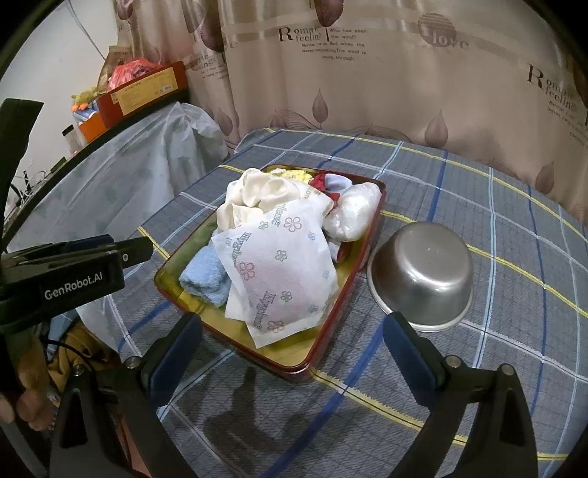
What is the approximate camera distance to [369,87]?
369mm

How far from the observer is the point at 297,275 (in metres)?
0.164

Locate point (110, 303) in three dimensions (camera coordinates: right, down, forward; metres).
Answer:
(-0.248, 0.073, 0.227)

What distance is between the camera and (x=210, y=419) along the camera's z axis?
13.6 centimetres

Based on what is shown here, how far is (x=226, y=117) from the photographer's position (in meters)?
0.534

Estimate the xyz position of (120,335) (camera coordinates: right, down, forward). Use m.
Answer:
(-0.201, 0.100, 0.193)

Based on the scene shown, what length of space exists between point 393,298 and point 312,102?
0.503 metres

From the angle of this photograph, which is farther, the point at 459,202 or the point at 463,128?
the point at 463,128

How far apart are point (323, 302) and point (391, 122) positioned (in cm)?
43.4

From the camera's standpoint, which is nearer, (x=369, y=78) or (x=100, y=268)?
(x=100, y=268)

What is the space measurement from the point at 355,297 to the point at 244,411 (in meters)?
0.145

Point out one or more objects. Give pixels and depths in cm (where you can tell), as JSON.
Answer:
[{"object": "upturned steel bowl", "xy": [423, 271], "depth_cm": 17.1}, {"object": "white flower-printed tissue pack", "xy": [278, 278], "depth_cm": 16.4}, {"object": "red tin tray", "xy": [294, 367], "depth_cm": 13.0}, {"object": "light blue towel", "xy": [204, 275], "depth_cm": 21.0}, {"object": "plaid tablecloth", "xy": [505, 331]}, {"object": "cream satin cloth", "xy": [253, 194], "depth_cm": 19.4}]

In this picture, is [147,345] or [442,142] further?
[442,142]

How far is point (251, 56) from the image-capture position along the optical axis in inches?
15.70

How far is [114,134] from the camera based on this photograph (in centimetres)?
49.1

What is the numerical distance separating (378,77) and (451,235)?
0.370 m

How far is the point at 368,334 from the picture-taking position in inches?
7.15

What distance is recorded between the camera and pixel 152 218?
14.10 inches
